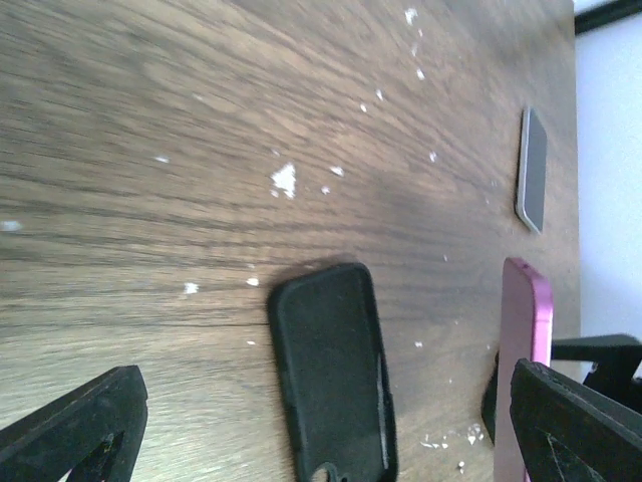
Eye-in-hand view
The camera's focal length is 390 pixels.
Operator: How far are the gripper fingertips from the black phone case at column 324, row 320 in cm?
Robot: About 13.0 cm.
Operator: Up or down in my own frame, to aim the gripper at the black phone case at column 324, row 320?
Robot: Down.
